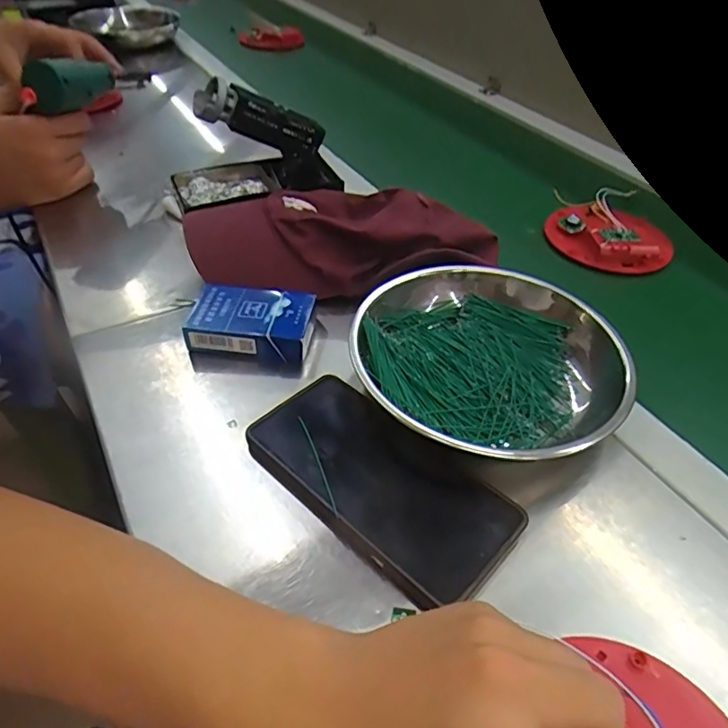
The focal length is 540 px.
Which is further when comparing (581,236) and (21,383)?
(21,383)

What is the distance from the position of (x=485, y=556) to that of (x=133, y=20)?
1.182 meters

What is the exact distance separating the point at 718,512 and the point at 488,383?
15.7 centimetres

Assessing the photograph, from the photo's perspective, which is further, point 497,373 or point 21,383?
point 21,383

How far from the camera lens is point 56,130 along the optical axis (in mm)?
551

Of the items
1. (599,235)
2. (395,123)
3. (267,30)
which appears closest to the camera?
(599,235)

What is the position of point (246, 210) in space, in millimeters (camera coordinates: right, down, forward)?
(-104, -136, 479)

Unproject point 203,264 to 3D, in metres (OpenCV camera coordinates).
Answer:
(-0.136, -0.084, 0.462)

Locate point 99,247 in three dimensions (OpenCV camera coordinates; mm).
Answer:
(-312, -138, 639)

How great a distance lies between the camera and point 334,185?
1.856 feet

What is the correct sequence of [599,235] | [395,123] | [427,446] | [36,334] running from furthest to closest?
[395,123]
[36,334]
[599,235]
[427,446]

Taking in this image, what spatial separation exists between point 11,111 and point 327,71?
80.7 centimetres

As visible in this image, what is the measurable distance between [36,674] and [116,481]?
11.3 centimetres

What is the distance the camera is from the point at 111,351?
1.343 ft

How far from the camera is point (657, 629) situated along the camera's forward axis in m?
0.277

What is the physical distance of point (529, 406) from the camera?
1.213 ft

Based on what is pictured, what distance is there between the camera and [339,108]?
1.261 meters

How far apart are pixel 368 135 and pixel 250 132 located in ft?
2.751

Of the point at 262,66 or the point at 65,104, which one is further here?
the point at 262,66

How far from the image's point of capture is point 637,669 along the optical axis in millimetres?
257

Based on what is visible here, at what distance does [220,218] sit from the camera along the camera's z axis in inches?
18.88

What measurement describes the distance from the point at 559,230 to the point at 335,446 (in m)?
0.369

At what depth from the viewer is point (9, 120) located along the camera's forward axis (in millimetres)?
524
